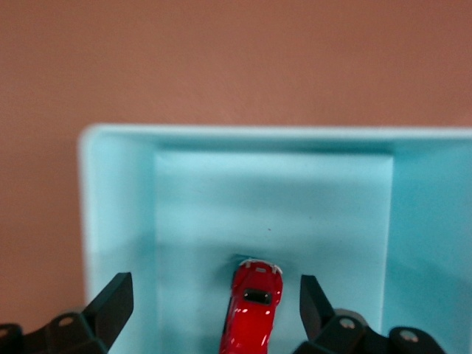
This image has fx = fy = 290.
How should I move — left/right, up/down — so the gripper aims at the blue box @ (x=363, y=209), in mm? Answer in a sentence.
Answer:
Depth aside, aligning with the blue box needs a move of 126 mm right and 20 mm up.
How far left or right, up or down, and forward or back must the fingertips move to reach the toy @ (x=256, y=287), in mm? Answer in a sentence.
Answer:
In the tool frame, the toy @ (x=256, y=287) is offset from the fingertips by 26 mm right, 36 mm down and 61 mm forward.
Is the gripper going to be short of the blue box even after moving 43 mm in the direction it points? True or false?
Answer:
true
